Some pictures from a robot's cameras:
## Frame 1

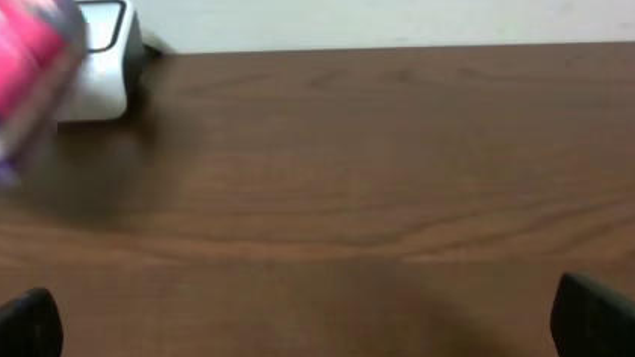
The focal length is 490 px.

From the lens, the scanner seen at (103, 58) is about 435 millimetres away.
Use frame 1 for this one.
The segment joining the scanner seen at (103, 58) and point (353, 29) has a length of 285 millimetres.
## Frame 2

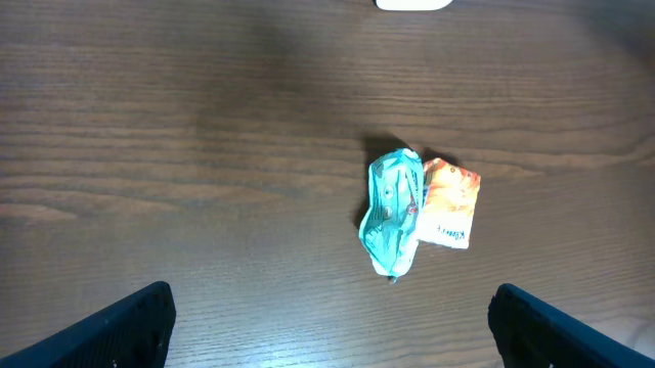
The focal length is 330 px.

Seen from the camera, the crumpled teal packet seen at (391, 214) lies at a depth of 291 millimetres.
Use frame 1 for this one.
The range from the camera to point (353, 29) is 577 millimetres.
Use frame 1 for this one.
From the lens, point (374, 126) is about 453 millimetres away.
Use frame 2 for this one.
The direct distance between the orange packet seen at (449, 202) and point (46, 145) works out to 335 millimetres.
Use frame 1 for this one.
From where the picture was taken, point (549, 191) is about 377 millimetres away.
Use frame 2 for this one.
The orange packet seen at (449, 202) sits 298 millimetres from the camera.
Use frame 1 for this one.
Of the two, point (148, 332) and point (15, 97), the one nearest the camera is point (15, 97).
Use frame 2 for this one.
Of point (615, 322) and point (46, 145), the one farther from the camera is point (615, 322).
